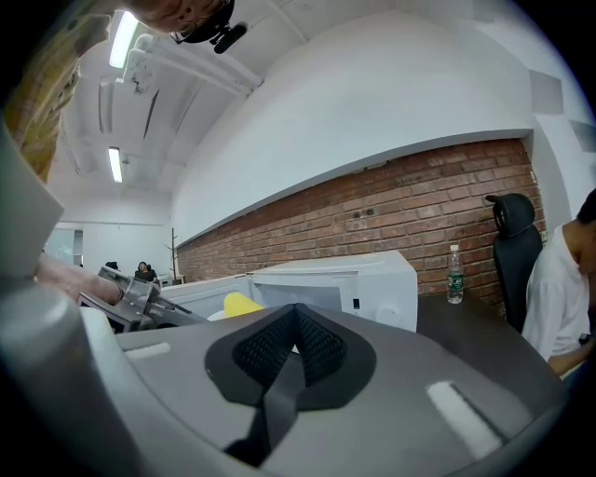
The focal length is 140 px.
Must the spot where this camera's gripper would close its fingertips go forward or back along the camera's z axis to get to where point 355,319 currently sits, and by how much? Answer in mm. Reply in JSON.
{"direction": "back", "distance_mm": 26}

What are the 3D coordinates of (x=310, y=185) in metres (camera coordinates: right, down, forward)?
(0.070, -0.301, 0.815)

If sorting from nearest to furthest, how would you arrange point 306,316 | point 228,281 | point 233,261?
1. point 306,316
2. point 228,281
3. point 233,261

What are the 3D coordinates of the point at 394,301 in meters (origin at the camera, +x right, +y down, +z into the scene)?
(0.152, 0.104, 0.187)

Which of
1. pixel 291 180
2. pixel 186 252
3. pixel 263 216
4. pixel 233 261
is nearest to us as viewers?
pixel 291 180

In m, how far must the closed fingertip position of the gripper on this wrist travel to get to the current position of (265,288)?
0.40

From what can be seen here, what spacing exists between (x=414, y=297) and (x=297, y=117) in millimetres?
1069

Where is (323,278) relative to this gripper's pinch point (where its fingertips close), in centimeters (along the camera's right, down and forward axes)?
(6.0, 3.7, 18.5)

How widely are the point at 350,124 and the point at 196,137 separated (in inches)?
102.88

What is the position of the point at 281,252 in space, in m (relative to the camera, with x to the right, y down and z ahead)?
(-0.124, 0.123, 1.005)

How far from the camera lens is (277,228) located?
1.03m

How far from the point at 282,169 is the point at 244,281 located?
703 millimetres

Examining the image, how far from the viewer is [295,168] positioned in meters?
0.78

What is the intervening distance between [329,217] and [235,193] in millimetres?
837

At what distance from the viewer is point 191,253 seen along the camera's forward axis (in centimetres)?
226.8

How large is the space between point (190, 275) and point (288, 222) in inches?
105.24

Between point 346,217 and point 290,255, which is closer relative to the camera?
point 346,217

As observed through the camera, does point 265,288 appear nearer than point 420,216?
Yes

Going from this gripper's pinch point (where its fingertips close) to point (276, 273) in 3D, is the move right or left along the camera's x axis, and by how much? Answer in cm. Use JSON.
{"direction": "left", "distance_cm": 5.4}

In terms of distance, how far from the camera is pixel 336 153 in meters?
0.64

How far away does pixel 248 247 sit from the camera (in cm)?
122.9

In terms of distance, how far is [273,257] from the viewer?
3.458 ft

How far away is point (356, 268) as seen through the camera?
0.27 m

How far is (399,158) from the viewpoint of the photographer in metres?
0.58

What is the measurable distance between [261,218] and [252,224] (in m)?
0.12

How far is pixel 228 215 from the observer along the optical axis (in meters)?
1.19

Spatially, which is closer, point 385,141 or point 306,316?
point 306,316
